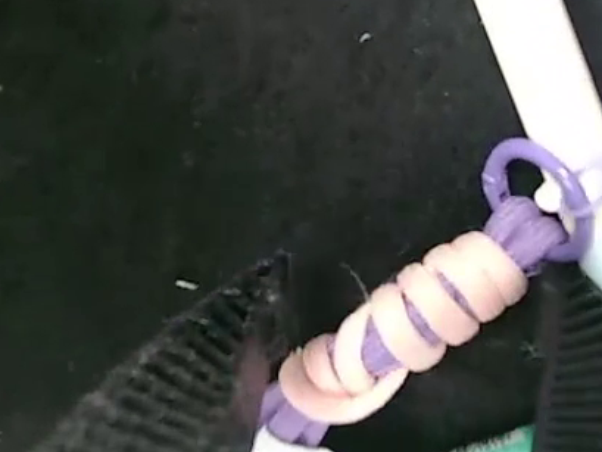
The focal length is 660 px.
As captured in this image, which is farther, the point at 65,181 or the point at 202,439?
the point at 65,181

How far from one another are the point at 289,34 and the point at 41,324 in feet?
0.280

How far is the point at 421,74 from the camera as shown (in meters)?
0.125

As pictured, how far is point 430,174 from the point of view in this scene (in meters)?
0.131

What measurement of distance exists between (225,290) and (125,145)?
0.039 m

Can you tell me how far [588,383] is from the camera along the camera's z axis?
0.096m

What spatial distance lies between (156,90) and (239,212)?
29mm

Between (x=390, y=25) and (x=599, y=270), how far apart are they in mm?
62

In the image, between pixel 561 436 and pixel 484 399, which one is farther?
pixel 484 399

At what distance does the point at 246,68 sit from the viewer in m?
0.129

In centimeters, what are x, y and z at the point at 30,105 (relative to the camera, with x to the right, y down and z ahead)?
(-5.4, -2.4, 13.8)

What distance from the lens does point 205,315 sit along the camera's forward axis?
0.115 m

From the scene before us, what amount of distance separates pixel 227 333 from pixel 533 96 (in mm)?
71

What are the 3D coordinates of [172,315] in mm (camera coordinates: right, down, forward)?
(-28, 19, 149)

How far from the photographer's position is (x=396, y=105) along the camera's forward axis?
5.01 inches

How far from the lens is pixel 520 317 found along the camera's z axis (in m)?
0.137

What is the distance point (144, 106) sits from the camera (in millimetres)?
134

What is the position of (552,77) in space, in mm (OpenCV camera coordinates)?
(47, -28, 119)

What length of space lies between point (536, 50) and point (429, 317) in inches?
2.11

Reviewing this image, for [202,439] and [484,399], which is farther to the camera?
[484,399]

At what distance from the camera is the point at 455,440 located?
149mm
